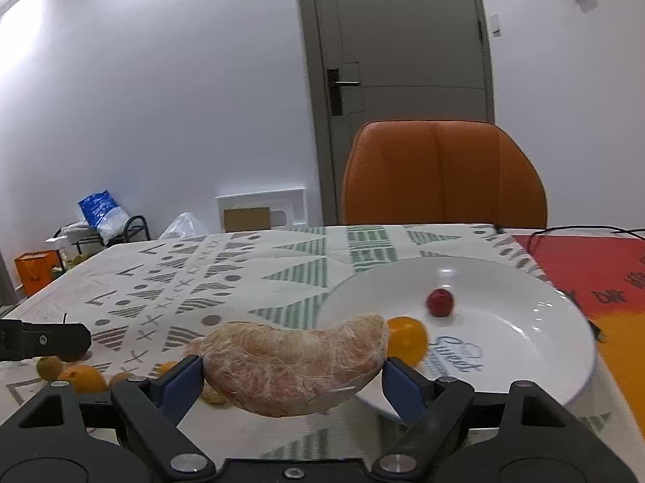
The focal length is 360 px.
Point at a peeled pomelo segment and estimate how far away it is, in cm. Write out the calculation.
Pixel: (290, 366)
Edges: (204, 373), (383, 362)
Apparent size = √((383 − 204)² + (373 − 362)²) = 179 px
Real size ≈ 6.9 cm
Depth = focal length × real size ÷ apparent size = 360 × 6.9 ÷ 179 = 13.9 cm
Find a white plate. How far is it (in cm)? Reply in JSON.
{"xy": [522, 342], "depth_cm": 23.3}
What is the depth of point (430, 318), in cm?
28.8
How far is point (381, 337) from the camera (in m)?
0.140
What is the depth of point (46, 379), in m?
0.258
